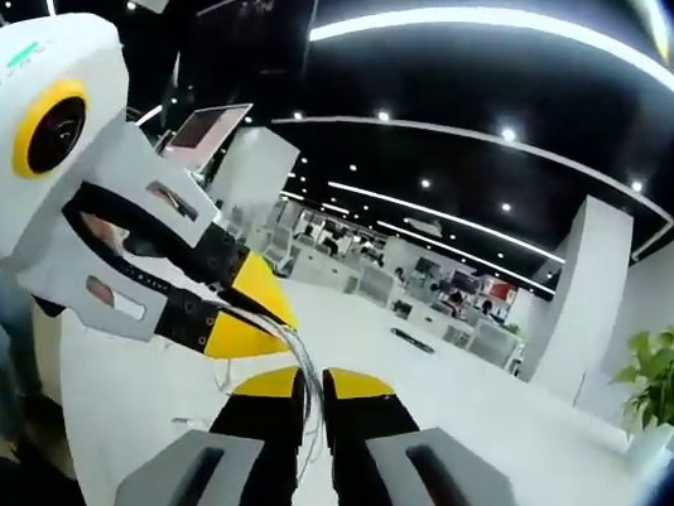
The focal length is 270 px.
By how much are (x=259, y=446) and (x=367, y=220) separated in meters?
5.545

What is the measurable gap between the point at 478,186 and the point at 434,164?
2.508 ft

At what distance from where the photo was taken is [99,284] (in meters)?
0.078

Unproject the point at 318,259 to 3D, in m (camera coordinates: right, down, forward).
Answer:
(-0.225, 0.077, 3.287)

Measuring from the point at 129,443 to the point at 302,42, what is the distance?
2.593 feet

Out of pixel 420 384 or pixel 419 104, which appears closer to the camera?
pixel 420 384

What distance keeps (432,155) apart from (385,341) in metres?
3.591

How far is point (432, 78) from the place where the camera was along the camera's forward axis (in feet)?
7.067

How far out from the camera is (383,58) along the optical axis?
2.186 meters

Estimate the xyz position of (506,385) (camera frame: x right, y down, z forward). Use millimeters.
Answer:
(540, 407, 634)

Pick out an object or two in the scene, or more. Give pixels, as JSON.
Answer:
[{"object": "bench", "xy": [505, 446]}, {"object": "wires", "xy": [308, 376]}, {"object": "green plant", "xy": [667, 382]}]

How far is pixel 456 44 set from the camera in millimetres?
1597

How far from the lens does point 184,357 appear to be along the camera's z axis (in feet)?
0.710

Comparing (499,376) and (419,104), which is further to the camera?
(419,104)

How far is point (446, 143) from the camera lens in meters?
3.131

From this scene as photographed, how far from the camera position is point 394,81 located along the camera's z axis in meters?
2.450

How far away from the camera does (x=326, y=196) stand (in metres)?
5.474

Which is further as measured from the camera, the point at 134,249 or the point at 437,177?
the point at 437,177
